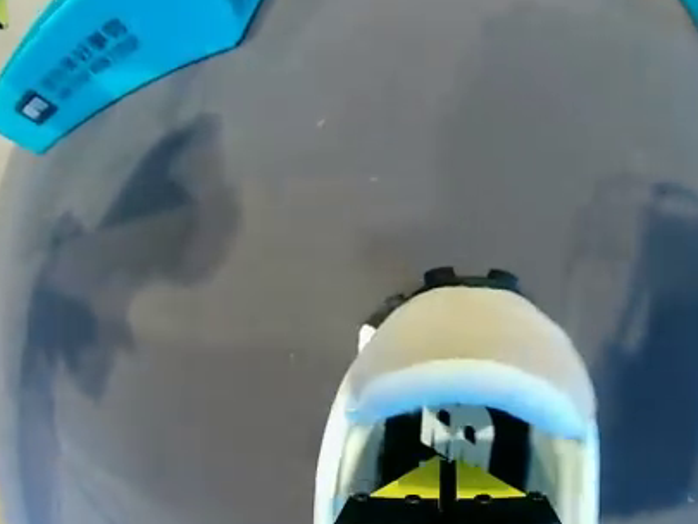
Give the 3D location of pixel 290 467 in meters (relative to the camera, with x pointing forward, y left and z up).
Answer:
(0.176, 0.038, -0.109)

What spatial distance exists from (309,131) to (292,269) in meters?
0.086

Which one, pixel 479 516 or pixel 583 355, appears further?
pixel 583 355

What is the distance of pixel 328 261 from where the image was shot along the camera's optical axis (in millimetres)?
193

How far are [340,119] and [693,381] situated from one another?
0.262 m

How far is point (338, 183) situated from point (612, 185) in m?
0.155

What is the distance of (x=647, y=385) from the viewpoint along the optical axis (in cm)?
13.5

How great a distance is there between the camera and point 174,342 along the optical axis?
211 mm

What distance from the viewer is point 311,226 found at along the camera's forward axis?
0.200m

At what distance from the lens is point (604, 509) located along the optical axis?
0.125m

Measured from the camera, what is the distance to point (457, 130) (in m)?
0.192

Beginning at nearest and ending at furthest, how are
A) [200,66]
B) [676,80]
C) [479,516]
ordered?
[479,516] < [676,80] < [200,66]

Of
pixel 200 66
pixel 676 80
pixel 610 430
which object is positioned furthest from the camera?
pixel 200 66

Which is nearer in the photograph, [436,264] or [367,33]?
[436,264]

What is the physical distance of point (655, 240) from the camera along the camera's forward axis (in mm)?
150

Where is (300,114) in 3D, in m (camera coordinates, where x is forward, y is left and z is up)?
(0.221, 0.035, 0.095)

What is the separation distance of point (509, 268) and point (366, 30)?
0.199 metres

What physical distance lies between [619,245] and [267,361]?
0.663 ft

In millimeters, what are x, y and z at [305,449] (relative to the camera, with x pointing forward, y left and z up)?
(176, 28, -97)

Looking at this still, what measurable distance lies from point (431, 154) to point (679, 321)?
0.171 metres

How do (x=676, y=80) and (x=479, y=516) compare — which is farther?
(x=676, y=80)

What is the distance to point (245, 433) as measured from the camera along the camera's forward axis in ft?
0.612

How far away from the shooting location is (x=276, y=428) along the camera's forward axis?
18.2 cm
